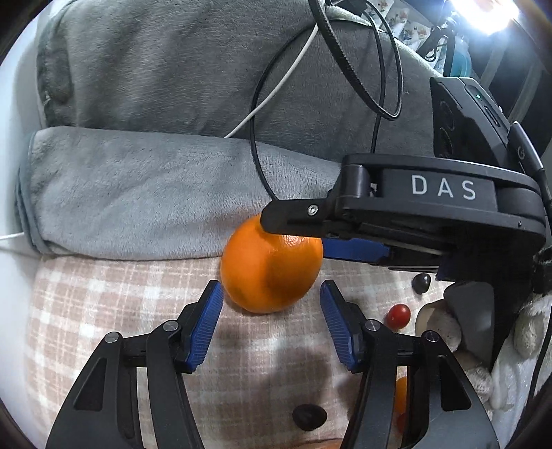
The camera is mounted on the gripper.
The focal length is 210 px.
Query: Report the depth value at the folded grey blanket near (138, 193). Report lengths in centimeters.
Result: Close to 13.2 cm.
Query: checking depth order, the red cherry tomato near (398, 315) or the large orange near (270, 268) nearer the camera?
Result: The nearer one is the large orange.
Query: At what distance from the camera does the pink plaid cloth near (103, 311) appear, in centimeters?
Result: The pink plaid cloth near (103, 311) sits about 11.2 cm away.
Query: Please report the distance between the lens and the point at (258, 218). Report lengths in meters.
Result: Close to 0.126 m.
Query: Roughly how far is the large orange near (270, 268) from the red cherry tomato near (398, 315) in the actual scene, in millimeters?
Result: 140 mm or so.
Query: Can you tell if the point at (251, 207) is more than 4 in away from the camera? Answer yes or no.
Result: Yes
